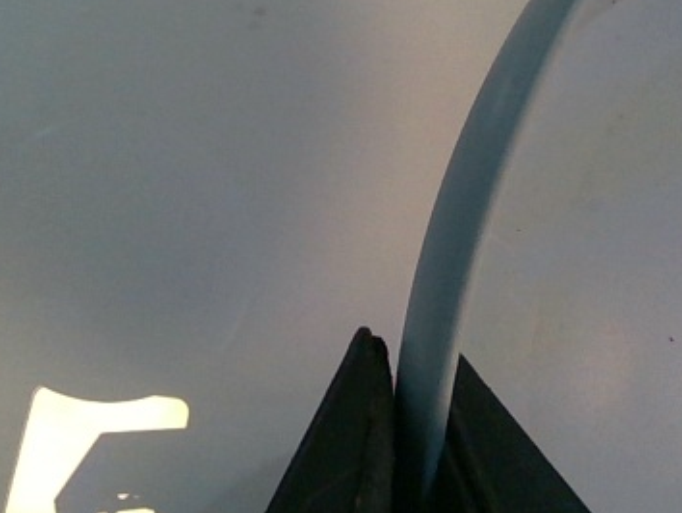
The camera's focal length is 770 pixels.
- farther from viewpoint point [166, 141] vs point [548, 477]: point [166, 141]
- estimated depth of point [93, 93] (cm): 28.0
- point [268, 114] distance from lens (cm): 32.1
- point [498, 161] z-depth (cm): 8.3
